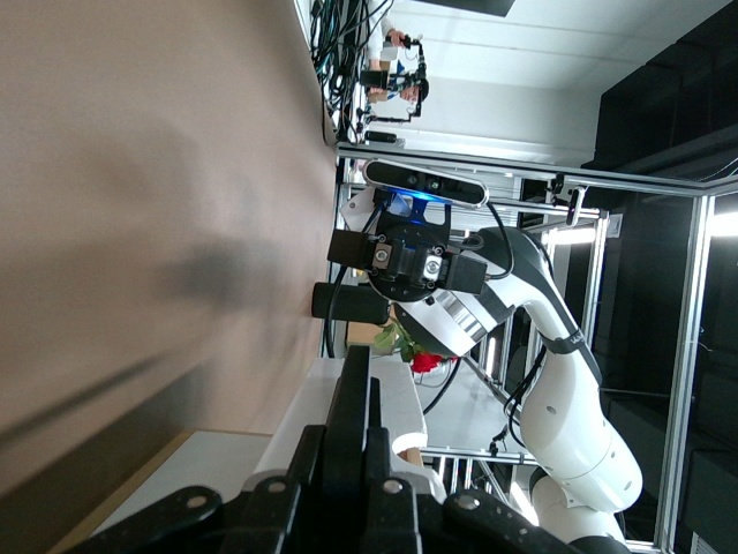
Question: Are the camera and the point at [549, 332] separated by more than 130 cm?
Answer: no

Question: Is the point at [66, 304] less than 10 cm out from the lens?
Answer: no

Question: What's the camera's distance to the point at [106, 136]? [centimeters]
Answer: about 24.9 cm

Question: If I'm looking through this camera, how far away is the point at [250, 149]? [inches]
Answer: about 20.4 in

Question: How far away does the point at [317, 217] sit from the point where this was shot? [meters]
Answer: about 1.131 m

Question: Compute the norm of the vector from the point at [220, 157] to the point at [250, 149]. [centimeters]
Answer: about 9.6 cm

